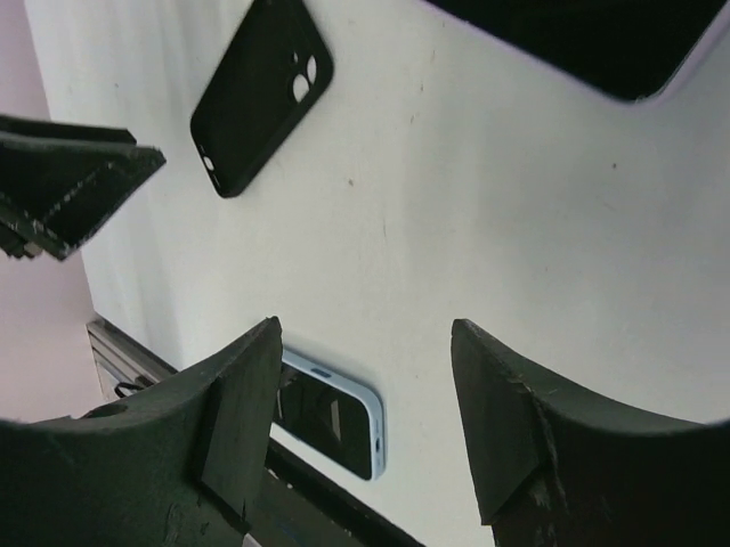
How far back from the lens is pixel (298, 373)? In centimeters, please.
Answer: 34.1 centimeters.
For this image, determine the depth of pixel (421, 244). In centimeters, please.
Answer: 24.7 centimeters.
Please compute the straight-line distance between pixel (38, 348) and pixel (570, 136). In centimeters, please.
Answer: 83.0 centimeters.
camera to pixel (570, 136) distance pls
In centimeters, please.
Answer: 18.2 centimeters.
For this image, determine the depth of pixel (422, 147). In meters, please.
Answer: 0.231 meters.
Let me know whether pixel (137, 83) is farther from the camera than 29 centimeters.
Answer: Yes.
